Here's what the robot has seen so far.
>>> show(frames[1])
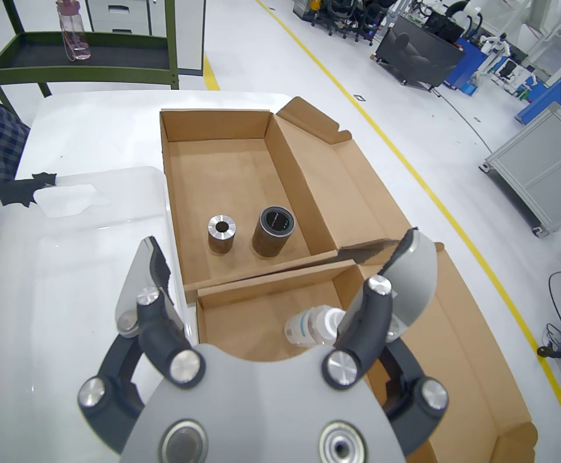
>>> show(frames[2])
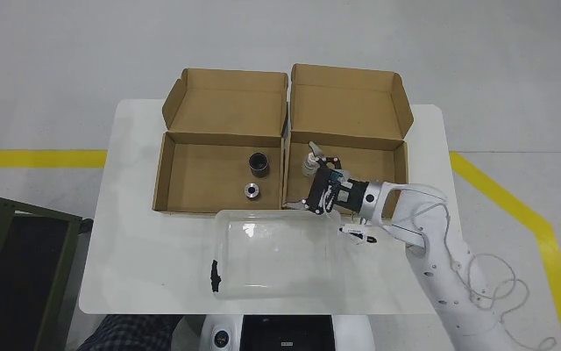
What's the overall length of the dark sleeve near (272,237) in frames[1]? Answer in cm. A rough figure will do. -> approx. 8 cm
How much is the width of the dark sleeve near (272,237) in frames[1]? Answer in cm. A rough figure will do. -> approx. 5 cm
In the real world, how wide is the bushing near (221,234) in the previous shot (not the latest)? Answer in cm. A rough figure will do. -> approx. 4 cm
